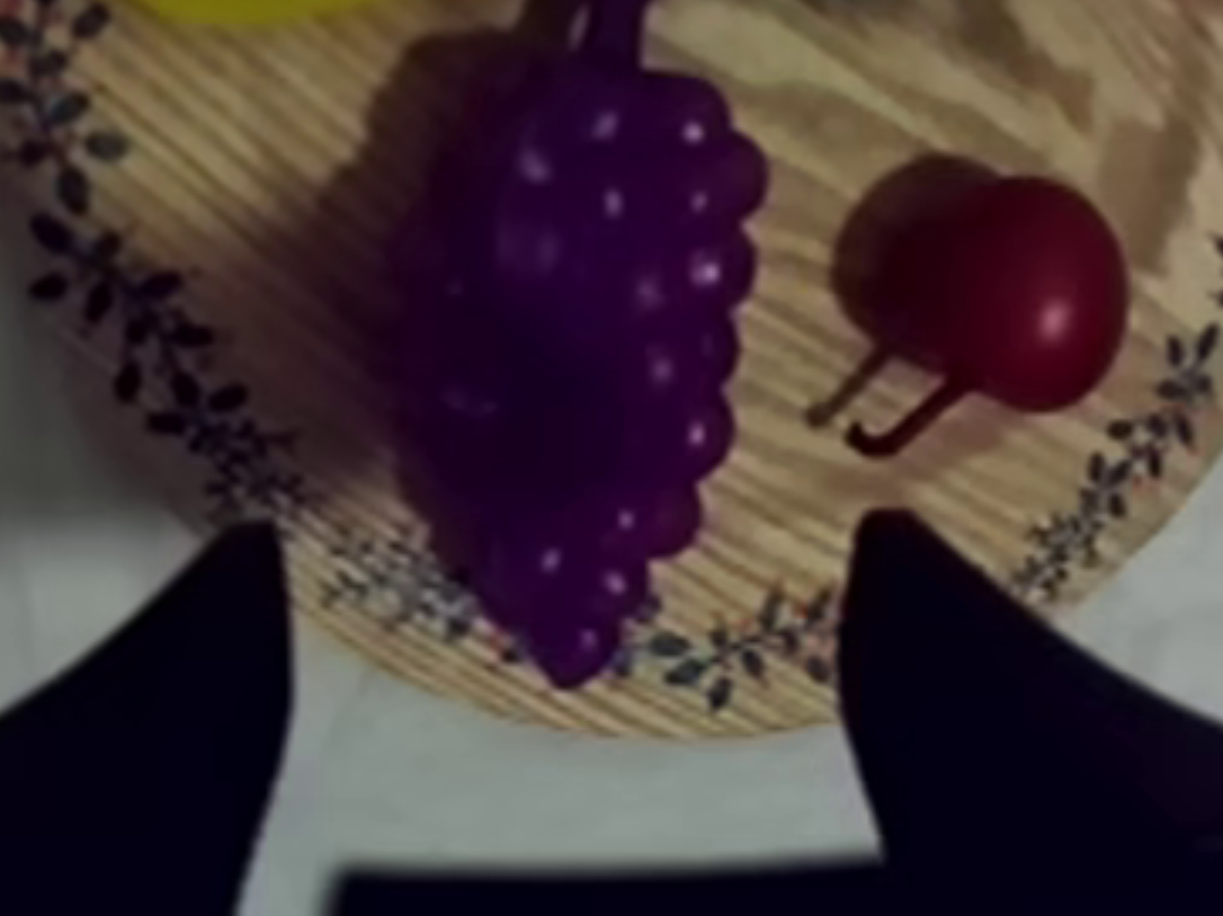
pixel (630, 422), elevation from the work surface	4.9 centimeters
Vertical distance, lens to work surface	25.9 centimeters
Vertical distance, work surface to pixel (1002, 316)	4.4 centimeters
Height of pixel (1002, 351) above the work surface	4.4 centimeters
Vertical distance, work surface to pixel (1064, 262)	4.7 centimeters
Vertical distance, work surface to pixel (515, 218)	5.1 centimeters
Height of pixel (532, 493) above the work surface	4.7 centimeters
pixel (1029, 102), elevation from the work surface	0.0 centimeters
